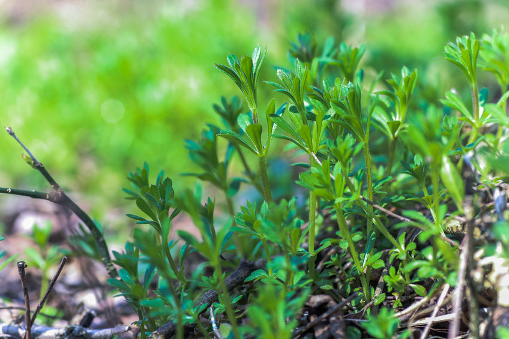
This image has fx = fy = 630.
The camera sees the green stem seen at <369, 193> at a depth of twenty-eight centimetres.
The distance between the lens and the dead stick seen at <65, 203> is thirty centimetres.
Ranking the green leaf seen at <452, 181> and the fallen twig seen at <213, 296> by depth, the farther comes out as the fallen twig.
